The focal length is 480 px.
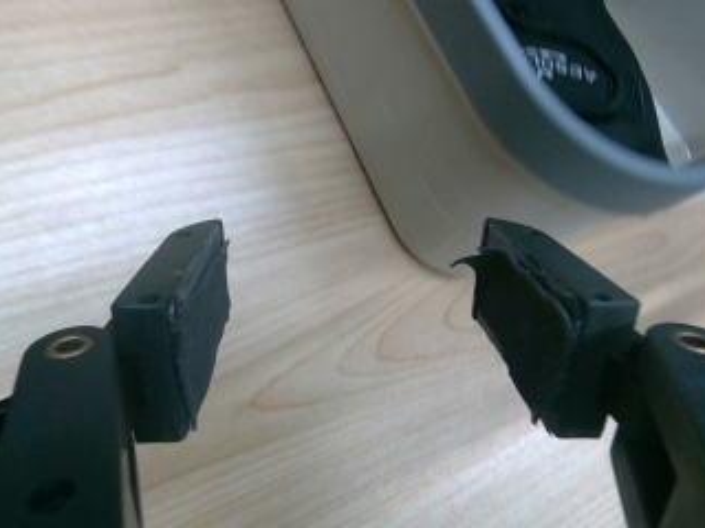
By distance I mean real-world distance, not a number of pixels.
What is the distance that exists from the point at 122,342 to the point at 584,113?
0.176 m

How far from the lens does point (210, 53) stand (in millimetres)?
188

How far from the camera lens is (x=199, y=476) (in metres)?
0.132

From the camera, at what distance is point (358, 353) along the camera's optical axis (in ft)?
0.531

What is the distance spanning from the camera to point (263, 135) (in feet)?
0.596

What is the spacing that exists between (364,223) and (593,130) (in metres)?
0.091

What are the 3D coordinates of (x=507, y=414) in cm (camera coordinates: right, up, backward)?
(5.4, -5.3, -17.1)

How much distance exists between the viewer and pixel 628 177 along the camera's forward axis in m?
0.118

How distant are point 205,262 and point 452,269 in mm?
117

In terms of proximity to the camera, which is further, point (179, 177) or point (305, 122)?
point (305, 122)

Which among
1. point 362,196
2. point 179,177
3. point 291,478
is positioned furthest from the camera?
point 362,196

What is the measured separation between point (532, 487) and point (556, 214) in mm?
93

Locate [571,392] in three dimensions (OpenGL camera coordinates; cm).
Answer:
(3.5, -2.1, -7.9)

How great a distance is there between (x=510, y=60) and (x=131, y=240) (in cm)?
12.1

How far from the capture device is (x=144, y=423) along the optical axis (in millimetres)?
75

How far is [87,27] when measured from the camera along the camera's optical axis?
174mm

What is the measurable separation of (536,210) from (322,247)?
7.2cm

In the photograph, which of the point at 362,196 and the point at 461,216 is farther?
the point at 362,196

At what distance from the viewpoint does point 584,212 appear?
0.135 metres

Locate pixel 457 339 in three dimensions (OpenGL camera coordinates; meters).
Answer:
(0.037, -0.027, -0.175)

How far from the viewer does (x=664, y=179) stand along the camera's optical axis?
120 millimetres

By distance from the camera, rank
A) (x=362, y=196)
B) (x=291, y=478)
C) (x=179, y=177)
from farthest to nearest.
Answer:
(x=362, y=196)
(x=179, y=177)
(x=291, y=478)
